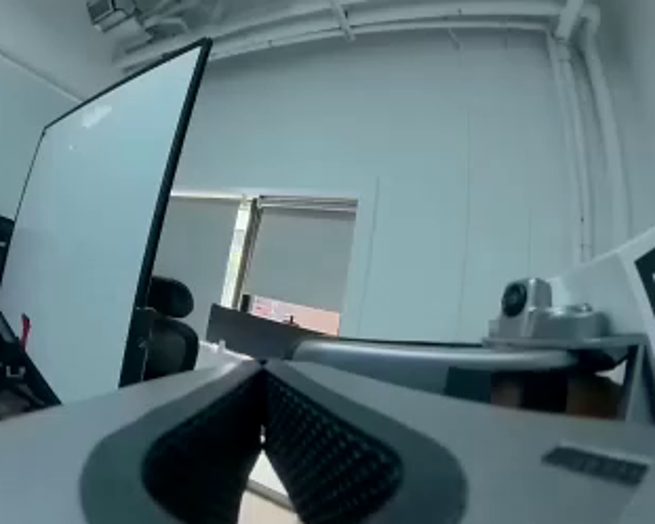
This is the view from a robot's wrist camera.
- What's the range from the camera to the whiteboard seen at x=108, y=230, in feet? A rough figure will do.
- 2 ft
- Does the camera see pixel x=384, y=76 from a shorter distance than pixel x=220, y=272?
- yes
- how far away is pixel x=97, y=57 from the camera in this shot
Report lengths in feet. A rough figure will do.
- 6 ft
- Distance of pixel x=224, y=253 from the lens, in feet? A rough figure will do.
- 7 ft
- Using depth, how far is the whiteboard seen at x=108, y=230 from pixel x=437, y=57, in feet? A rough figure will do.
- 7 ft
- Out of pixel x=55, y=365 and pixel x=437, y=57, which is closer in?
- pixel x=55, y=365
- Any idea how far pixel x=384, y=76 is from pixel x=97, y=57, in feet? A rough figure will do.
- 8 ft
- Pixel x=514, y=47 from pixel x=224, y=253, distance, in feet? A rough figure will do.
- 8 ft
